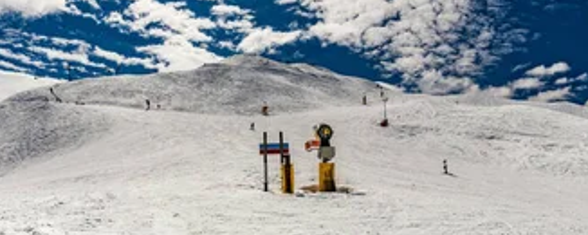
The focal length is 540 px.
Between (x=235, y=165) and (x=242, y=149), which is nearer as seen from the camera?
(x=235, y=165)

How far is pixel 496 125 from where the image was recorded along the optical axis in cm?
4628

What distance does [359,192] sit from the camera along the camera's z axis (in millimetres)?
19344

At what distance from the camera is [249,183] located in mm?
21346

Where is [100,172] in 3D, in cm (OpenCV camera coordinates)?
(-972, 280, 2712)

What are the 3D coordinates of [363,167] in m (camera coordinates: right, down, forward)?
(3.83, 2.74, 29.21)

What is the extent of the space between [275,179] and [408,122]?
27484 millimetres

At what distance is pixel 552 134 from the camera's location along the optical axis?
44.2 metres

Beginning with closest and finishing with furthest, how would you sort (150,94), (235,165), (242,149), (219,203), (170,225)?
(170,225) → (219,203) → (235,165) → (242,149) → (150,94)

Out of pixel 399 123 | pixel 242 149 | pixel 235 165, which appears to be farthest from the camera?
pixel 399 123

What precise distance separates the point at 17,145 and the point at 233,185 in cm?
2917

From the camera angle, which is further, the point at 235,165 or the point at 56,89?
the point at 56,89

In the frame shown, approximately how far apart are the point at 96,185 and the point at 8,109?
38.0 m

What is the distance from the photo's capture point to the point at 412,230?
12390mm

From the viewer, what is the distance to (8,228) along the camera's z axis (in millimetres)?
11511

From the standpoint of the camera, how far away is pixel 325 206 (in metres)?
15.8

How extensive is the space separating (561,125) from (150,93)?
4914 centimetres

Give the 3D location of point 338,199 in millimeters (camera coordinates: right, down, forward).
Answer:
(1468, 2717, 17507)

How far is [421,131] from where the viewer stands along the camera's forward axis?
1756 inches

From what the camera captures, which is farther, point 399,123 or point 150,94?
point 150,94

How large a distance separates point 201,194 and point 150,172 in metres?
9.10

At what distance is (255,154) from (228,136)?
8.50m

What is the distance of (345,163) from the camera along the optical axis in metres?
30.4
